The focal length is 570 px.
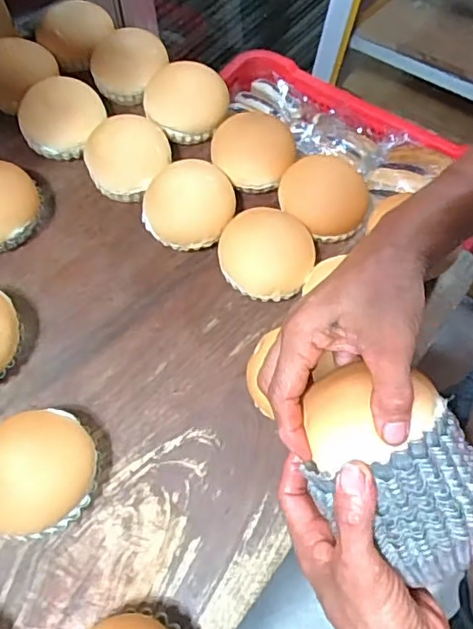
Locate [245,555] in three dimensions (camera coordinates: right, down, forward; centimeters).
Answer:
(0.7, 19.4, 47.4)

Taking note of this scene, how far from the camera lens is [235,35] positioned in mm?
1194

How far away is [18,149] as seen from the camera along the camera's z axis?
2.097 ft

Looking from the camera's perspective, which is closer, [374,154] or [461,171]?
[461,171]

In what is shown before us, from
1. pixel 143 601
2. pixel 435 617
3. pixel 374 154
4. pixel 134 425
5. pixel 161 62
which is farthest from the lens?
pixel 374 154

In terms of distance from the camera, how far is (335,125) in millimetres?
913

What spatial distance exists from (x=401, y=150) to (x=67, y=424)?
0.683 metres

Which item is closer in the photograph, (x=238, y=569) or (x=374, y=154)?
(x=238, y=569)

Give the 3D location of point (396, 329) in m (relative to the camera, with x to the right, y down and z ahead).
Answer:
(0.091, 0.008, 0.321)

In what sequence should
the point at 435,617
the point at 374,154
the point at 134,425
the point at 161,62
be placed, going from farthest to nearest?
the point at 374,154, the point at 161,62, the point at 134,425, the point at 435,617

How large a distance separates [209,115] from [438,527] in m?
0.471

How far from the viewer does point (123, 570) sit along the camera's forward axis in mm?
469

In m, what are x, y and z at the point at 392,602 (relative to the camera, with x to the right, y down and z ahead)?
(0.085, 0.155, 0.315)

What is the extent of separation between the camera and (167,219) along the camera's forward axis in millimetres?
559

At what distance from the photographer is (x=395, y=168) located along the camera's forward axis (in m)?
0.864

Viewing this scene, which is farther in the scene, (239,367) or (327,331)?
(239,367)

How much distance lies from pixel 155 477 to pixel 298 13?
126.3 centimetres

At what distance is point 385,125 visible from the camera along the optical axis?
3.074 feet

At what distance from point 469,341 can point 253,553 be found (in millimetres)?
948

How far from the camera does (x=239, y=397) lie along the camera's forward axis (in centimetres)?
53.0

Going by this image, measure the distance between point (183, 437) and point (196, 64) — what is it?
40.3 centimetres

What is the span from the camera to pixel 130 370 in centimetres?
54.1

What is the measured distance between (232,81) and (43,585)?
0.807m
